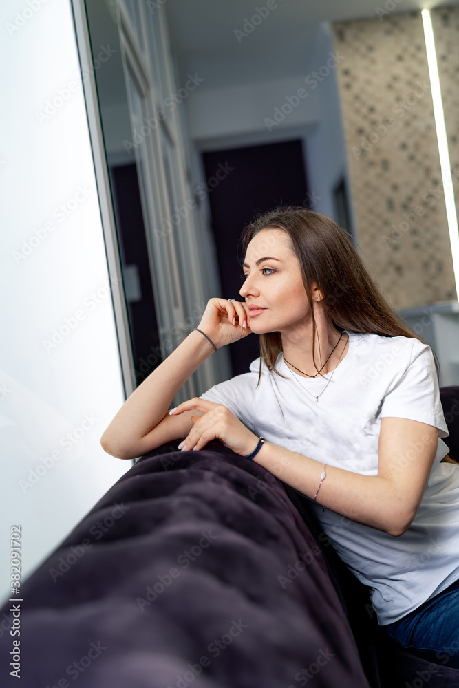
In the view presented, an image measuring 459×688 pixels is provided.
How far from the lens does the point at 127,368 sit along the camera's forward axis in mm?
1507

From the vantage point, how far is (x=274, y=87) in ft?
20.7

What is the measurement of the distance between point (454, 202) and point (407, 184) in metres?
0.47

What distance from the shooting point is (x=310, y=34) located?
533 centimetres

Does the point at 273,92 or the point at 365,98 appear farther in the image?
the point at 273,92

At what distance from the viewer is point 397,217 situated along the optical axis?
5.15m

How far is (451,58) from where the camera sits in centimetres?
505

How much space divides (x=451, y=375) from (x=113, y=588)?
12.9 feet

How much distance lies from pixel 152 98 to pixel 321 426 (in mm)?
2549

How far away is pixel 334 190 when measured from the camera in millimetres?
6199

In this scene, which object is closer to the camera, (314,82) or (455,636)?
(455,636)

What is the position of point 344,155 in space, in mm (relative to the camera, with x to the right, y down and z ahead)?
(1130, -1858, 5242)

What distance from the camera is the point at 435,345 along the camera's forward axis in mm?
4184

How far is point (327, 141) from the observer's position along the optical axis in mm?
6059

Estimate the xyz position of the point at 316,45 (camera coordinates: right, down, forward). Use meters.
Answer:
(0.90, -3.09, 5.50)

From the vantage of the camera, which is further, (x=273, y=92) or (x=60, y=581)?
(x=273, y=92)

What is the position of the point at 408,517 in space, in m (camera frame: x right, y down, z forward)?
(0.34, 0.33, 1.02)

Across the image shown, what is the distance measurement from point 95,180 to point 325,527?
104 centimetres

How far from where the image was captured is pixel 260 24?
502 cm

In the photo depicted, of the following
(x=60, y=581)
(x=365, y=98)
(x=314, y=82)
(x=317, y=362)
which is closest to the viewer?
(x=60, y=581)

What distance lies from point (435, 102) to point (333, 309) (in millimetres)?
4663

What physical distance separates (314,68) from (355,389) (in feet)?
18.8

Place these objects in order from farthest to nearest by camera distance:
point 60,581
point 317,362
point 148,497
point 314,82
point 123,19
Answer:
1. point 314,82
2. point 123,19
3. point 317,362
4. point 148,497
5. point 60,581
